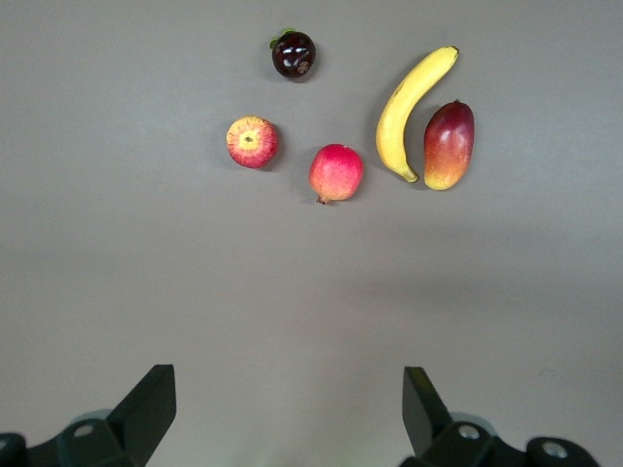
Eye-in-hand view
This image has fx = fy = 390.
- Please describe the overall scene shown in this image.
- Several pieces of produce, including a banana and some red and dark purple items, are arranged on a plain grey surface. Two black gripper fingers extend into view from the bottom corners. The lower central part of the surface is empty.
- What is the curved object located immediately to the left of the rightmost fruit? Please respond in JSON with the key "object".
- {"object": "banana"}
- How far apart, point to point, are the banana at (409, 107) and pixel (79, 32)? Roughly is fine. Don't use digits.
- fifty centimetres
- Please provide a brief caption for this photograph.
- Assorted produce before a robotic gripper
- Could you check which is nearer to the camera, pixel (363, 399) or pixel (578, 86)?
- pixel (578, 86)
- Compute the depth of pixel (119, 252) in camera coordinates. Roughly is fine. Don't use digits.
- sixty-three centimetres
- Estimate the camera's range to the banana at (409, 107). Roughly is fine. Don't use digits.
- fifty-four centimetres
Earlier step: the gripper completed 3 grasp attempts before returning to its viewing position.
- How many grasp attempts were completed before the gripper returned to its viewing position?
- The gripper completed 3 grasp attempts.
